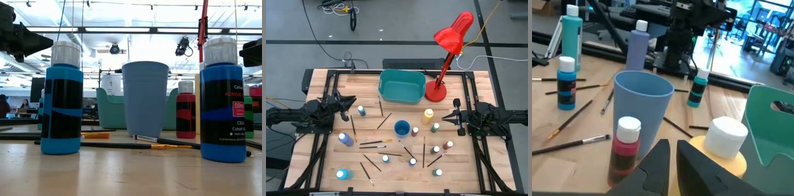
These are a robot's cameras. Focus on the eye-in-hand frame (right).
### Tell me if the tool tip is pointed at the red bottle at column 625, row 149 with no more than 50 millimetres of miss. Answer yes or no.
no

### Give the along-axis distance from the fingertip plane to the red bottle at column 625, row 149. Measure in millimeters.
128 millimetres

